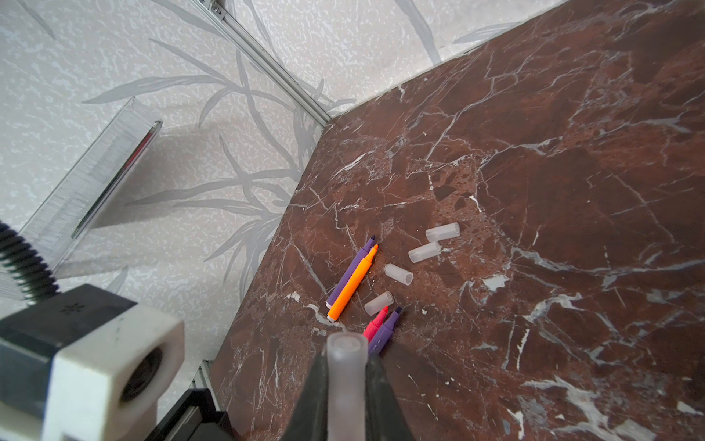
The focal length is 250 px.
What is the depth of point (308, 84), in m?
0.717
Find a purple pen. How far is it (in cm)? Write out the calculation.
Location: (363, 251)
Edges: (326, 306), (375, 235)
Apparent size = sqrt((375 - 326)**2 + (306 - 235)**2) = 86 px
Actual size ~ 12.3 cm
Distance = focal length * actual size / apparent size = 250 * 12.3 / 86 = 35.8 cm
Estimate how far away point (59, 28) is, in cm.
46.8
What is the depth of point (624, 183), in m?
0.205
